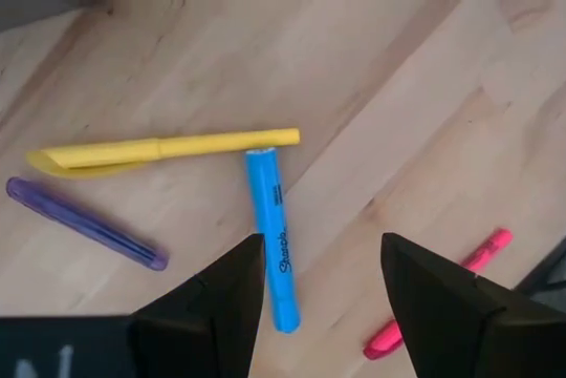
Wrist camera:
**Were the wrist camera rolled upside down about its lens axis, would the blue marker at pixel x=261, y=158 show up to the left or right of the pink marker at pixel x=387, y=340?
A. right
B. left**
A

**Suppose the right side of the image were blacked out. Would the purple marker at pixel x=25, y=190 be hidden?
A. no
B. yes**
A

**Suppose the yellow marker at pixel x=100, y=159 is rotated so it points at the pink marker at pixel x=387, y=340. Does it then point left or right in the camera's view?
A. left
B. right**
B

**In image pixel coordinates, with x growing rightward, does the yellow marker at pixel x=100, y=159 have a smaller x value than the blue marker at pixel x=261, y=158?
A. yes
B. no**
A

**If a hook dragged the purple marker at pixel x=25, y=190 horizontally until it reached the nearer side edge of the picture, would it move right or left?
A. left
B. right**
A

